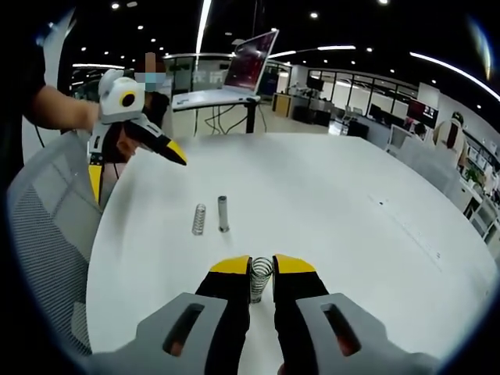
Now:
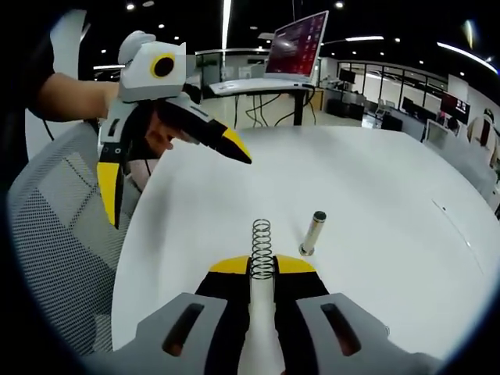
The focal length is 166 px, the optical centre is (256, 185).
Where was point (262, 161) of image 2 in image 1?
[207, 165]
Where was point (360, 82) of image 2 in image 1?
[329, 90]
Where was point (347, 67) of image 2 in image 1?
[317, 75]
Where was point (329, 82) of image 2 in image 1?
[297, 89]
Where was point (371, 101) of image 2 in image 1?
[339, 108]
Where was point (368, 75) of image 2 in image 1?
[338, 83]
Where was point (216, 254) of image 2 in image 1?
[162, 233]
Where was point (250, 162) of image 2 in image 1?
[185, 165]
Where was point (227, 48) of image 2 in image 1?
[201, 53]
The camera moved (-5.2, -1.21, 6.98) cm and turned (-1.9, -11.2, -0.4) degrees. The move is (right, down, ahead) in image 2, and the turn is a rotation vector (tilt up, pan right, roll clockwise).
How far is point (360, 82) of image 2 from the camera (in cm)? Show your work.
In image 1: (329, 90)
Lens distortion: too large to triangulate
Depth ≈ 417.0 cm
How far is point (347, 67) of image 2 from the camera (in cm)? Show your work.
In image 1: (317, 75)
Lens distortion: too large to triangulate
Depth ≈ 424.7 cm
